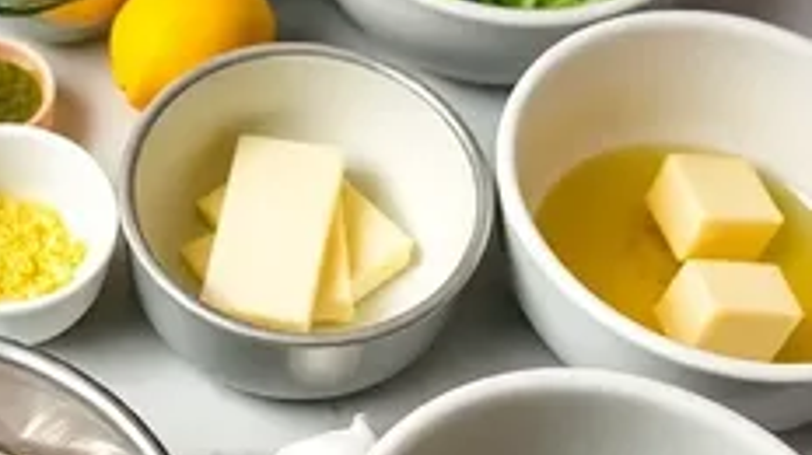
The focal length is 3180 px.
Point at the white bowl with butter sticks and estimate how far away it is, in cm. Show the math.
Pixel: (302, 218)
Endpoints: (120, 208), (491, 229)
Span in pixels = sqrt((491 - 120)^2 + (229 - 208)^2) = 372 px
Physical span: about 13.2 cm
Distance = focal length * physical span / span in pixels = 3180 * 13.2 / 372 = 112.8 cm
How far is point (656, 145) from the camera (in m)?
1.167
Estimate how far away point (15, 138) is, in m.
1.132
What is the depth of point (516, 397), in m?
1.036
